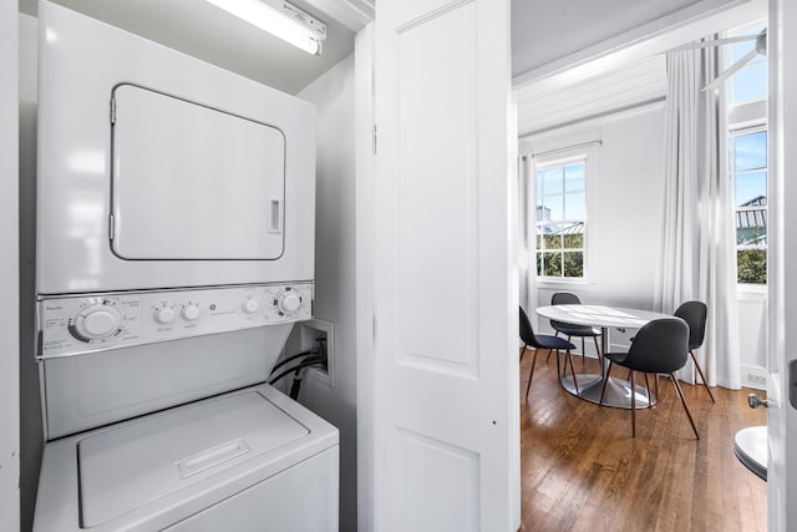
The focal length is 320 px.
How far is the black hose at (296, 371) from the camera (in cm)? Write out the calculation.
Opposite edges: (268, 381), (325, 359)
True size ≈ 28.8 cm
Size in the image = √((325 - 268)² + (381 - 359)²) = 61 px
Distance from the camera = focal length × true size / size in the image = 320 × 28.8 / 61 = 151.1 cm
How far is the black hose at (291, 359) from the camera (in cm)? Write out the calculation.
Opposite edges: (271, 371), (319, 350)
True size ≈ 25.0 cm
Size in the image = √((319 - 271)² + (371 - 350)²) = 52 px
Distance from the camera = focal length × true size / size in the image = 320 × 25.0 / 52 = 153.8 cm
